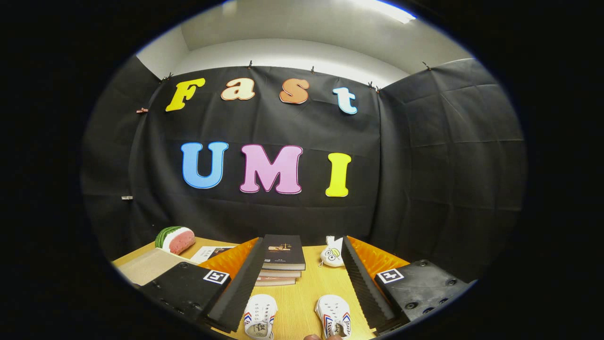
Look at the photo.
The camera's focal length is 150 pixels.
Say the depth of the small white toy seen at <333, 254>. Use cm. Answer in a sentence.
Answer: Judging by eye, the small white toy seen at <333, 254> is 57.4 cm from the camera.
The surface at <286, 98> and the surface at <396, 270>: which of them is farther from the lens? Answer in a sentence.
Answer: Between the surface at <286, 98> and the surface at <396, 270>, the more distant from the lens is the surface at <286, 98>.
distance from camera to the surface at <332, 139>? Use cm. Answer in a sentence.
Answer: The surface at <332, 139> lies at roughly 101.3 cm from the camera.
How much distance lies between the surface at <396, 270> and the surface at <334, 173>, point to point? Use cm. Answer in a sentence.
Answer: From the surface at <396, 270> to the surface at <334, 173> it is 96.1 cm.
depth from camera for the surface at <381, 85>
Use cm. Answer in a sentence.
Answer: The camera's distance to the surface at <381, 85> comes out to 114.9 cm.
Can you measure the small white toy seen at <333, 254> to the surface at <381, 85>? Use cm. Reply in plain English.
Answer: Straight-line distance, the small white toy seen at <333, 254> to the surface at <381, 85>: 165.1 cm.
Find the distance between the surface at <334, 173> and the camera. Use cm. Answer in a sentence.
Answer: The camera is separated from the surface at <334, 173> by 101.5 cm.
